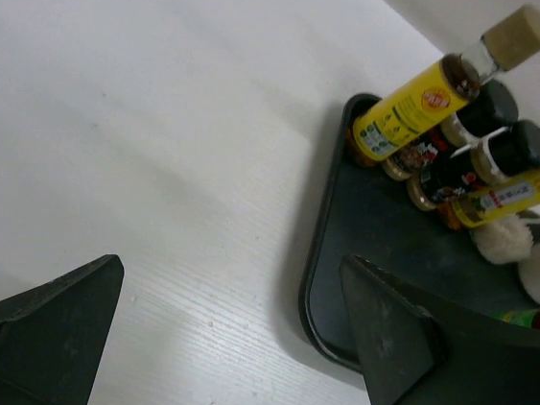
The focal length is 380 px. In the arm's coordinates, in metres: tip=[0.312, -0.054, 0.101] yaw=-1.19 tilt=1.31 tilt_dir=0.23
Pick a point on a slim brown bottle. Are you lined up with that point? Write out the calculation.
Slim brown bottle: pixel (443, 89)
Going straight down, the gripper lands at: (162, 300)
Gap right in the image: about 0.155 m
Gap up in the image: about 0.138 m
Image right, in the arm's axes = (cos(yaw), sin(yaw)) = (cos(-1.19), sin(-1.19)) = (0.372, -0.928)
Image up, in the arm's axes = (-sin(yaw), cos(yaw)) = (0.928, 0.372)
Move = gap right * image right + gap up * image up = 0.155 * (0.372, -0.928) + 0.138 * (0.928, 0.372) = (0.186, -0.093) m
Target = tip + move = (0.312, -0.054) + (0.186, -0.093) = (0.498, -0.147) m
Distance to move = sqrt(0.186^2 + (-0.093)^2) = 0.208 m
Lined up (within 0.02 m)? 0.208 >= 0.02, so no
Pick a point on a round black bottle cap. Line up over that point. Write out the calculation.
Round black bottle cap: pixel (520, 150)
Going straight down, the gripper lands at: (162, 300)
Gap right in the image: about 0.228 m
Gap up in the image: about 0.110 m
Image right, in the arm's axes = (cos(yaw), sin(yaw)) = (cos(-1.19), sin(-1.19)) = (0.372, -0.928)
Image up, in the arm's axes = (-sin(yaw), cos(yaw)) = (0.928, 0.372)
Move = gap right * image right + gap up * image up = 0.228 * (0.372, -0.928) + 0.110 * (0.928, 0.372) = (0.187, -0.171) m
Target = tip + move = (0.312, -0.054) + (0.187, -0.171) = (0.499, -0.225) m
Distance to move = sqrt(0.187^2 + (-0.171)^2) = 0.253 m
Lined up to begin with (within 0.02 m)? 0.253 >= 0.02, so no
